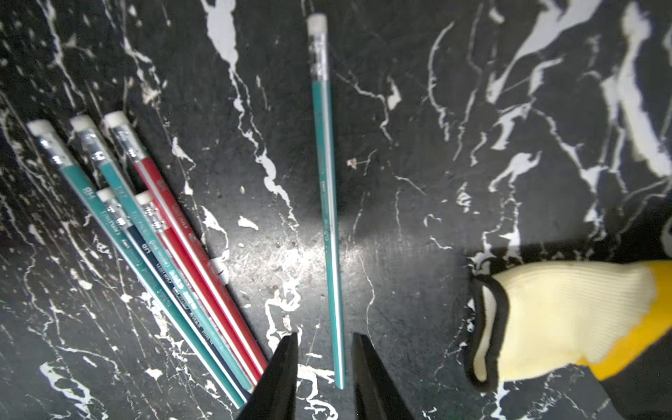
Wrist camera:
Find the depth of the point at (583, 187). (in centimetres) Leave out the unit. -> 11.1
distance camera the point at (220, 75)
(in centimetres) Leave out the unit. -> 9.7
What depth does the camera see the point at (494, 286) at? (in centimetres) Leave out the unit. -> 11.3
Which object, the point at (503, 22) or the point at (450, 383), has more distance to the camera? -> point at (450, 383)
